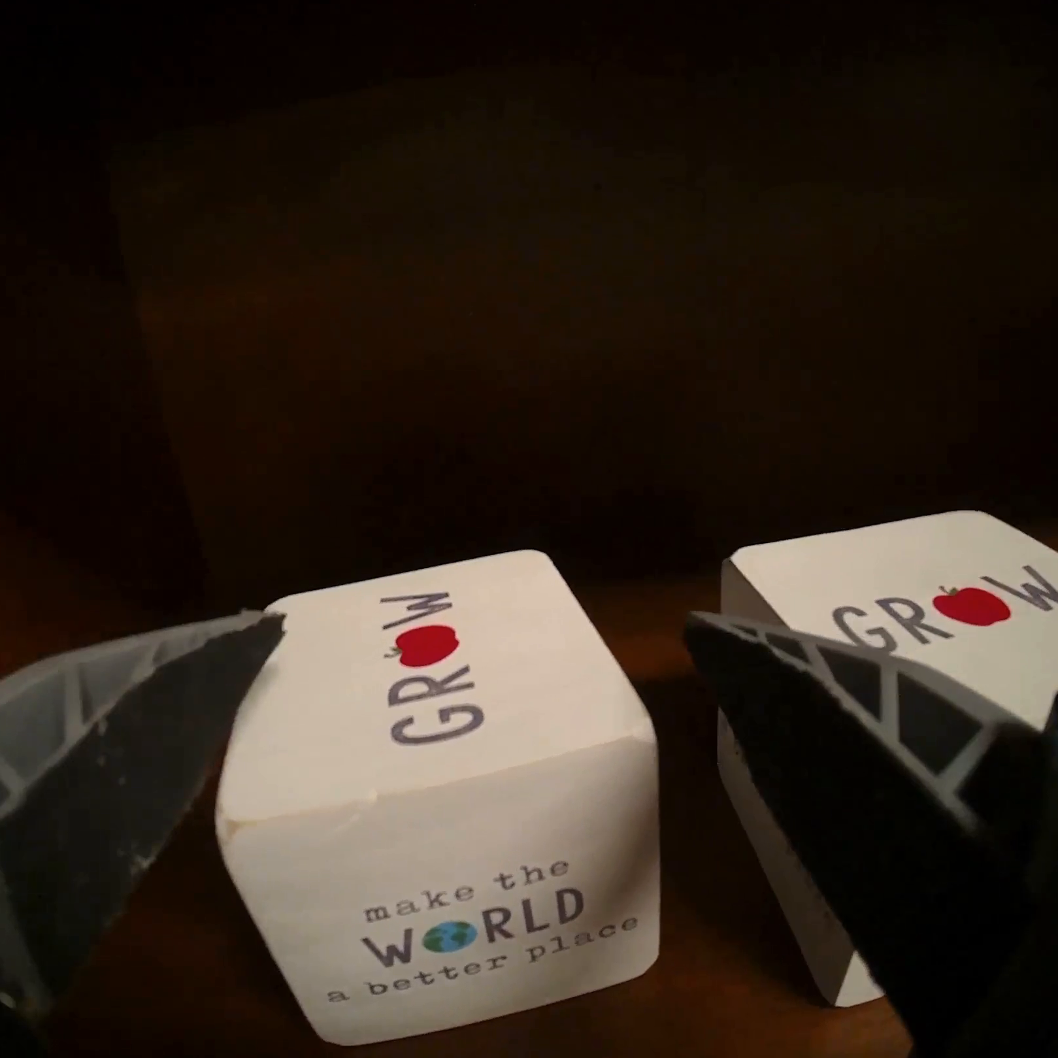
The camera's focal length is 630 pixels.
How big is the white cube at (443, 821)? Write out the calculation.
Real size ≈ 10.2 cm
Edge pixels: (395, 576), (482, 1019)
Size in the image = √((482 − 395)² + (1019 − 576)²) = 451 px
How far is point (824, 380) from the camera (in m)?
0.313
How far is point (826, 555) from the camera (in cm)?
14.7
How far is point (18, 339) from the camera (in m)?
0.228
